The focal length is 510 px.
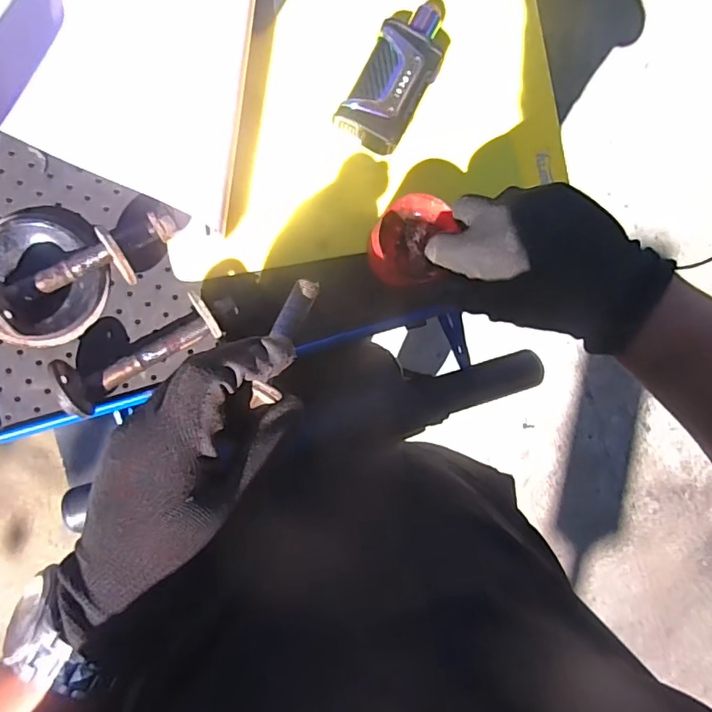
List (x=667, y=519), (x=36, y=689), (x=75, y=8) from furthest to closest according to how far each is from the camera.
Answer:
(x=667, y=519)
(x=75, y=8)
(x=36, y=689)

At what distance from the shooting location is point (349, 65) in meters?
0.423

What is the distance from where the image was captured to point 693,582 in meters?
1.473

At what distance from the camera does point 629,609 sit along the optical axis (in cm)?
143.5

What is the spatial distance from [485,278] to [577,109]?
1448 mm

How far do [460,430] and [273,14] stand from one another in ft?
3.865

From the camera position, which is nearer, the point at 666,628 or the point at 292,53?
the point at 292,53

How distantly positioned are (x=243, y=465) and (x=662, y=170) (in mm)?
1672

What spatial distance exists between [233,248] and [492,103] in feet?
0.833

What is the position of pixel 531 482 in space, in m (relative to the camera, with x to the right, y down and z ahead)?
(0.490, 0.353, 1.430)

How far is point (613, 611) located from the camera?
1425 mm

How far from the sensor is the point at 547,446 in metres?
1.424

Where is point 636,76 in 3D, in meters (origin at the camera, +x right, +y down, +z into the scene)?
(0.822, -0.820, 1.498)

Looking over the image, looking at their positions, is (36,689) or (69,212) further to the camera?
(69,212)

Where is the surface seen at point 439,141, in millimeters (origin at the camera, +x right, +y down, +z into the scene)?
(69, -181, 428)

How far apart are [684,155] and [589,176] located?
29.5 centimetres

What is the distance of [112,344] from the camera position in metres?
0.392

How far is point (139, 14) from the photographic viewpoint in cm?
38.6

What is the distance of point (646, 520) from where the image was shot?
4.727 feet

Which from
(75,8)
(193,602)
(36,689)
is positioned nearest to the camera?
(36,689)

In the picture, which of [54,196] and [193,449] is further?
[54,196]

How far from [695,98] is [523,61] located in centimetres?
148.4

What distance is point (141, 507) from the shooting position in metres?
0.217
